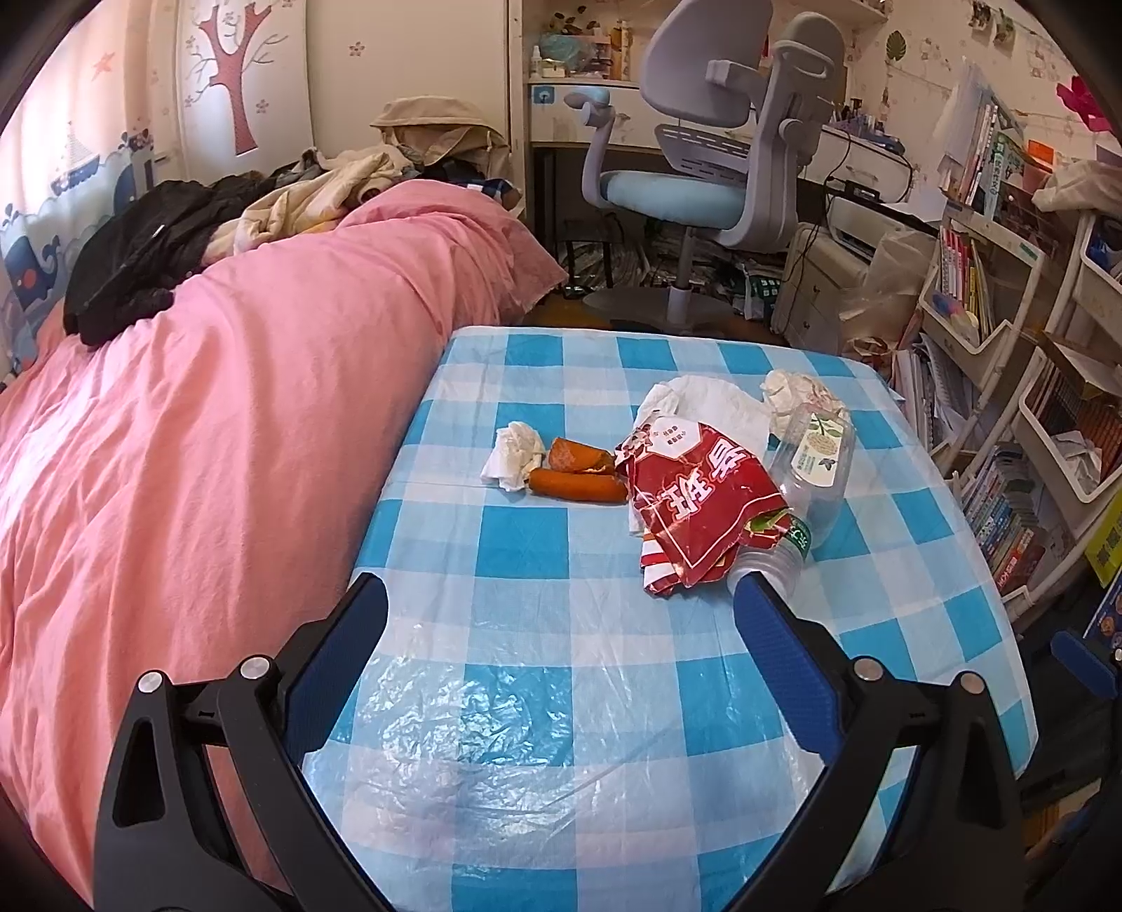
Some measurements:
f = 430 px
The white tissue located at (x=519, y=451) vs the red wrapper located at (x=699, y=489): smaller in real life is the white tissue.
For horizontal centring in the image, the pink cover located at (x=193, y=476) has to move to the right.
To reach the pink cover located at (x=193, y=476), the white tissue would have to move horizontally in the image, toward the left.
Shifting the plastic bottle located at (x=812, y=460) onto where the white tissue located at (x=519, y=451) is means going, along the camera's axes, 0.190 m left, 0.006 m up and 0.058 m forward.
Since the red wrapper won't move, the white tissue must go to the right in the image to meet it.
